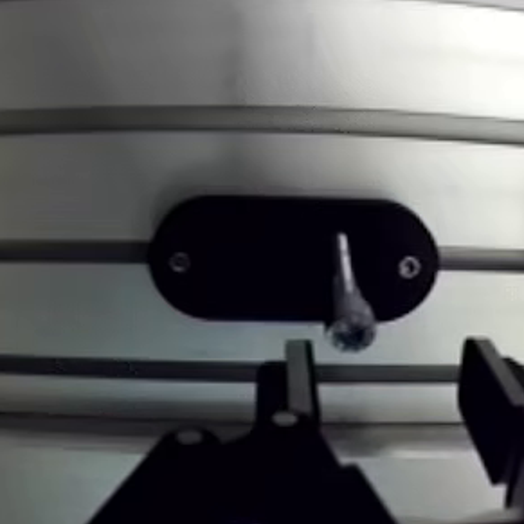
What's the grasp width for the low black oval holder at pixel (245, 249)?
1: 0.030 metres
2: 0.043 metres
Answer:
2
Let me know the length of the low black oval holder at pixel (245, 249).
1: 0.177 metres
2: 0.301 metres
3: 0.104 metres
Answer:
3
